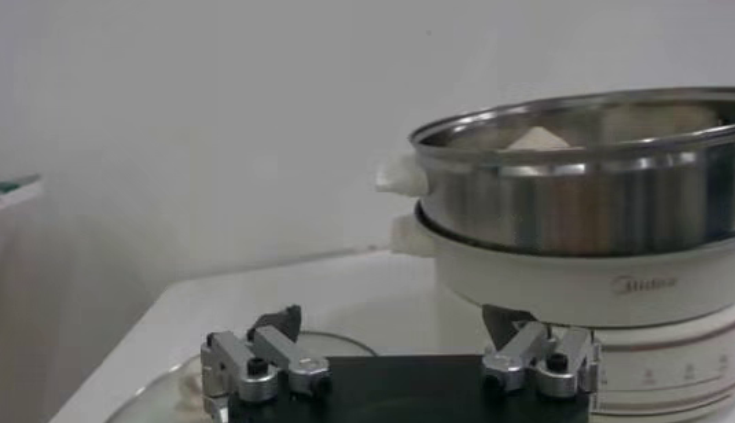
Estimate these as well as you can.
Quick one: depth of the point at (55, 334) in m? Leave out the unit.
Answer:
0.795
Quick one: depth of the point at (89, 116) in m? Leave out the unit.
Answer:
0.686
Quick one: depth of the point at (734, 250) in m? Leave out the unit.
Answer:
0.286
Quick one: depth of the point at (100, 301) in m? Leave out the unit.
Answer:
0.778
